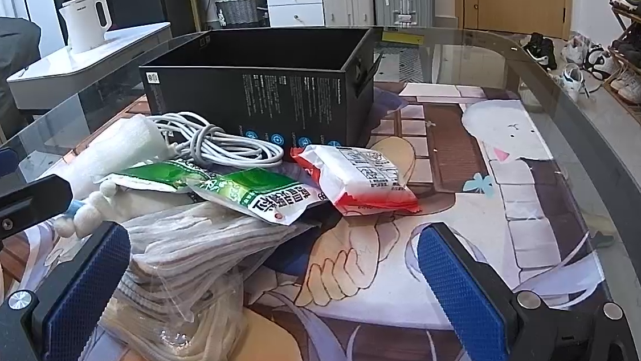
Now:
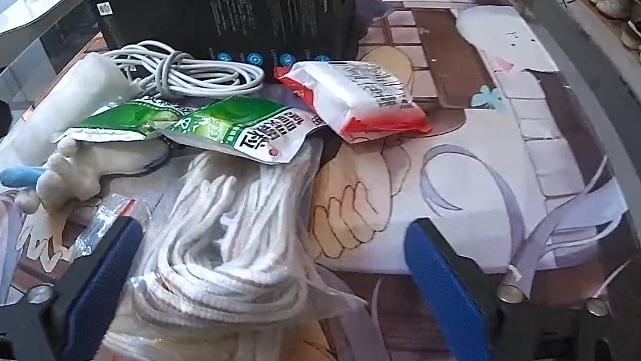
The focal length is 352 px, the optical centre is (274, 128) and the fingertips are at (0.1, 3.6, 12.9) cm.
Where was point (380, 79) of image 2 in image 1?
[378, 164]
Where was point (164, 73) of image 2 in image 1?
[198, 142]
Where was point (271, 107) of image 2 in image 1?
[285, 181]
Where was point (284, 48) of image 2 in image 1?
[303, 132]
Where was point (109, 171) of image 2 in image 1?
[141, 214]
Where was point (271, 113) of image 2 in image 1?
[284, 185]
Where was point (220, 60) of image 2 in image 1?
[247, 136]
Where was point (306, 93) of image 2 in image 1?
[314, 172]
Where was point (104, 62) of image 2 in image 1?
[149, 124]
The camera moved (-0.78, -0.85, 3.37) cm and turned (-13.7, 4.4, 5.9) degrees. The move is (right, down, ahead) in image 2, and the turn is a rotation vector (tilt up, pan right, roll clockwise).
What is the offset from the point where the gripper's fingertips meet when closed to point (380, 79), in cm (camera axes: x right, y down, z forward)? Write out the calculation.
Match in image 1: (378, 164)
Lens distortion: small
With the camera's turn undone = (378, 164) rotated by (13.7, -4.4, -5.9) degrees = (349, 70)
Parallax in x = 349 − 380 = -31 px
Pixels from centre = 349 − 274 = 75 px
Depth = (focal length × move right − pixels from centre × move ahead) ÷ parallax = (352 × (-0.78) − 75 × 3.37) ÷ (-31) = (-274.56 − 252.75) ÷ (-31) = -527.31 ÷ (-31) = 17.0 cm
Right of the camera ≈ 5.3 cm
Down from the camera ≈ -2.4 cm
Offset = (right, down, depth) − fingertips = (5.3, -2.4, 17.0) − (0.1, 3.6, 12.9) = (5.2, -6.0, 4.1) cm
Would the fingertips close on that exact spot? no
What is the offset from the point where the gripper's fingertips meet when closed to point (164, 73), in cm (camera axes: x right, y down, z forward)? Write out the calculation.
Match in image 1: (198, 142)
Lens distortion: small
With the camera's turn undone = (198, 142) rotated by (13.7, -4.4, -5.9) degrees = (165, 66)
Parallax in y = 66 − 73 = -7 px, too small to triangulate
Depth ≈ 20.5 cm
Right of the camera ≈ -6.7 cm
Down from the camera ≈ -3.3 cm
Offset = (right, down, depth) − fingertips = (-6.7, -3.3, 20.5) − (0.1, 3.6, 12.9) = (-6.8, -6.9, 7.6) cm
Would the fingertips close on that exact spot? no
